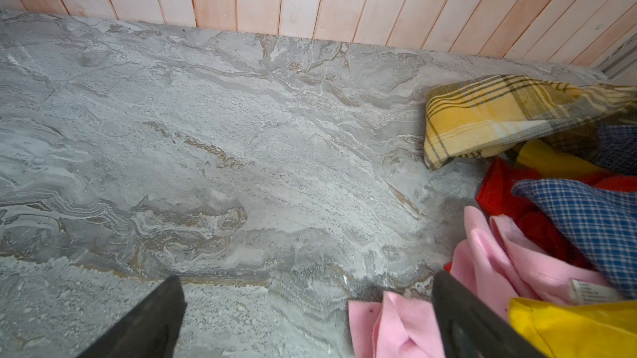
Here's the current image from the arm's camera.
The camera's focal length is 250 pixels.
If a hook dragged the pink garment at 502,266 horizontally until it reached the nearer side edge of the picture, would it move right or left?
Answer: Right.
If the photo were mistakenly rotated 180 degrees and then flipped left-to-right, which side of centre would the pink garment at 502,266 be on, right or left?
Answer: Right.
If the picture stays fixed, which way must the frame move to put the cloth at 596,338 in the centre, left or right?
Answer: Right.
